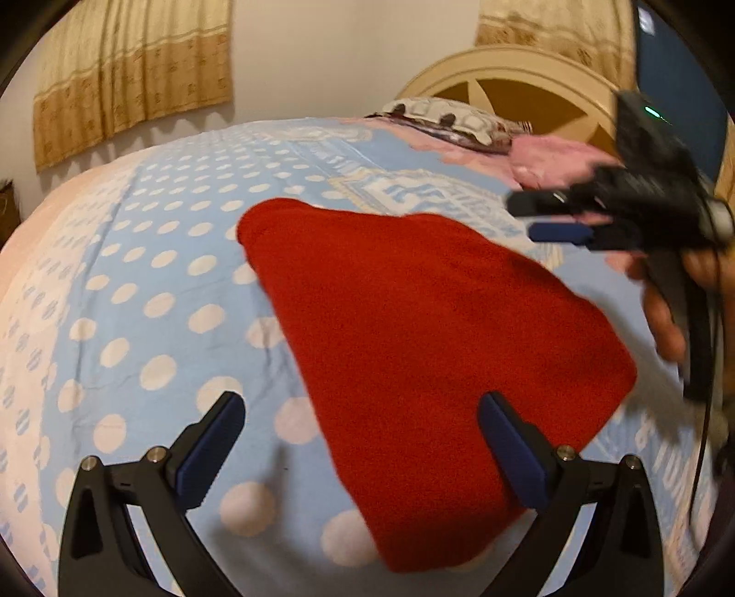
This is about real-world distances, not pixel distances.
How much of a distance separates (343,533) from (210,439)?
85 millimetres

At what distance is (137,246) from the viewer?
0.258 m

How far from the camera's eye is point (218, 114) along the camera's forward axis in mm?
1342

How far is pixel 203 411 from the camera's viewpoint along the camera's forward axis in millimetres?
146

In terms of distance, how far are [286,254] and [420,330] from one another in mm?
107

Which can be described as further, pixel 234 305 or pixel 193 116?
pixel 193 116

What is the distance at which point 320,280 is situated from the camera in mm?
177

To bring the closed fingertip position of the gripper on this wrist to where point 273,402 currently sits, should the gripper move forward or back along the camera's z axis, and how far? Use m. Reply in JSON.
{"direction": "forward", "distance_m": 0.027}

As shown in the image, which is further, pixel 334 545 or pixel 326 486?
pixel 326 486

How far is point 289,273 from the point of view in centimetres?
18.1

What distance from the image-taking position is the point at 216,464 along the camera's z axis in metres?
0.077

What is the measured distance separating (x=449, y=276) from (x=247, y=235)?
16.0 centimetres

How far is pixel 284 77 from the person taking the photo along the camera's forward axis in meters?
1.356

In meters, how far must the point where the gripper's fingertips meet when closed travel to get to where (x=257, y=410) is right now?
0.067

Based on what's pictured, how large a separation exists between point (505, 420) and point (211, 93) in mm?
2035

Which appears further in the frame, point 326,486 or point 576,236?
point 576,236

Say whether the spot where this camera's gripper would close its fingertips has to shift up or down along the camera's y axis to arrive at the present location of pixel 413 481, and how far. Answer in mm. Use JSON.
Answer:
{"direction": "down", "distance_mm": 34}

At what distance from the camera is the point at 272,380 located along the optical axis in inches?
6.62

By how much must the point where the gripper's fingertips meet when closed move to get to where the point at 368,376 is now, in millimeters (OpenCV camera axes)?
(5, -5, 4)

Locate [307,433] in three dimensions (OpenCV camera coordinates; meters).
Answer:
(-0.029, 0.066, 0.147)

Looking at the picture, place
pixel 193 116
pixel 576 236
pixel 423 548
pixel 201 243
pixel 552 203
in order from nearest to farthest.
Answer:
pixel 423 548, pixel 552 203, pixel 576 236, pixel 201 243, pixel 193 116

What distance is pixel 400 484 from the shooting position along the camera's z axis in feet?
0.331

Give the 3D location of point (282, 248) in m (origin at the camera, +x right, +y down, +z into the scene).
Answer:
(-0.056, -0.048, 0.197)

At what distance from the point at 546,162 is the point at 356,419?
67.5cm

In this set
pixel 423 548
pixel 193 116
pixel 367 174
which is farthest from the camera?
pixel 193 116

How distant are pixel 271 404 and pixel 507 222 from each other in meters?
0.407

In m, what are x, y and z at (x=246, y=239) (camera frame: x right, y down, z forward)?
(-0.090, -0.061, 0.209)
